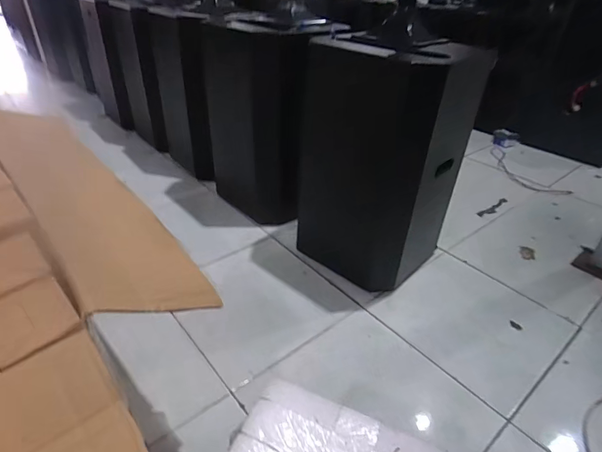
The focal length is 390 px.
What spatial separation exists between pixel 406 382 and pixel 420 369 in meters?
0.052

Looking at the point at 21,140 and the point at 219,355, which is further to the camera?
the point at 219,355

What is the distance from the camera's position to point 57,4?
2.203 metres

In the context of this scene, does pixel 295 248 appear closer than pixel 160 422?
No

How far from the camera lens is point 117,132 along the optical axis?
1912 mm

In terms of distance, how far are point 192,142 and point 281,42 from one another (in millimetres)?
574

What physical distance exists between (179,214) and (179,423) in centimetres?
74.1

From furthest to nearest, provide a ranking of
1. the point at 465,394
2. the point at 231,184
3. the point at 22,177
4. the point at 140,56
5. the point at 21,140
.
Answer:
the point at 140,56, the point at 231,184, the point at 465,394, the point at 21,140, the point at 22,177

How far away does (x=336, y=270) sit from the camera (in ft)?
3.572

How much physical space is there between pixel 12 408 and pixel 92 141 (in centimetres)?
169.1

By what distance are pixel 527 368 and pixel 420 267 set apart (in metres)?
0.347

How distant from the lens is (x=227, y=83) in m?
1.135

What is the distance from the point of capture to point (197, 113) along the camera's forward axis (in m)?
1.323

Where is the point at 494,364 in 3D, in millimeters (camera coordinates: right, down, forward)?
(451, 323, 902)

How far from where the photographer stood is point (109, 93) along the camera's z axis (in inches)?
77.28

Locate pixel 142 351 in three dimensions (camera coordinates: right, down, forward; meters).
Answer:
(-0.342, 0.271, 0.838)

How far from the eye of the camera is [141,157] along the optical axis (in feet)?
5.583

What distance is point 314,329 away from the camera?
0.938 metres

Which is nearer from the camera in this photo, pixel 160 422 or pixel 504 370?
pixel 160 422

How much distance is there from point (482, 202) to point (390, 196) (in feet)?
2.345

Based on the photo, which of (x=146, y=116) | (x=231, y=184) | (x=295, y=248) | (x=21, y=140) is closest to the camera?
(x=21, y=140)

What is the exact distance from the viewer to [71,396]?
36.7 centimetres

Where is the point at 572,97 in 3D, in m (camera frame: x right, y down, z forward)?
(1.276, -0.603, 1.819)
